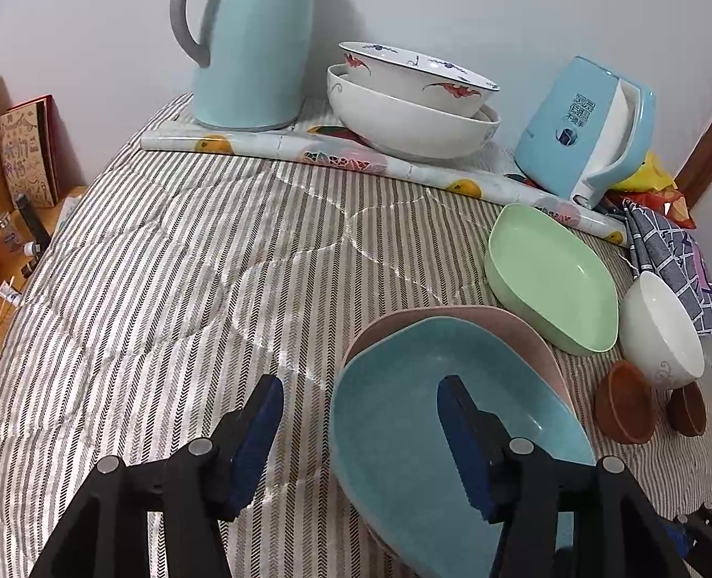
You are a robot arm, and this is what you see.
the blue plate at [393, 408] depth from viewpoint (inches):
6.1
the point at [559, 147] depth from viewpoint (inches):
13.1
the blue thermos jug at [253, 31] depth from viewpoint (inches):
9.0
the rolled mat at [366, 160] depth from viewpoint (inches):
11.3
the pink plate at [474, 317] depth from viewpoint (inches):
7.3
